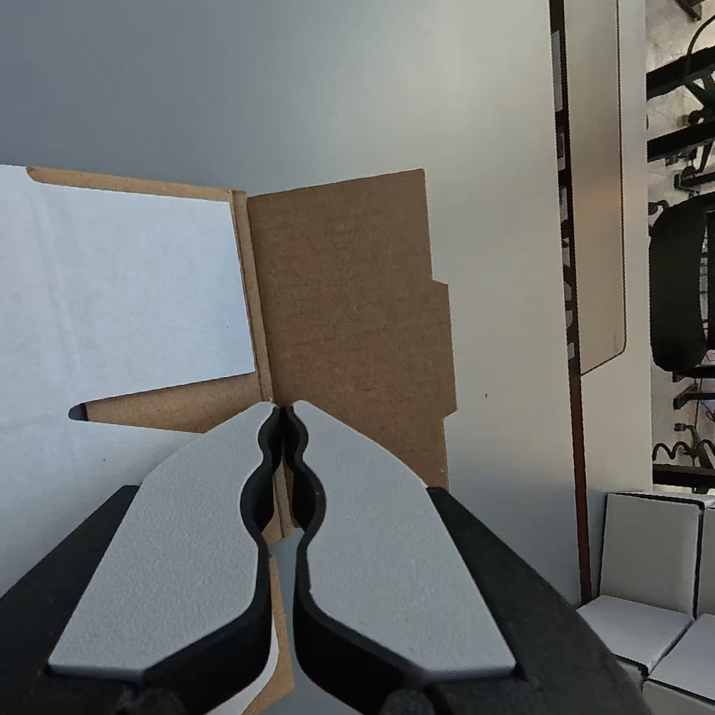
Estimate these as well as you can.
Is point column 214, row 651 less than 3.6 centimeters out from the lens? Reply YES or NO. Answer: NO
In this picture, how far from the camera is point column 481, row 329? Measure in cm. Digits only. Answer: 24.7
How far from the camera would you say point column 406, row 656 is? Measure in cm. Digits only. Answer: 6.1
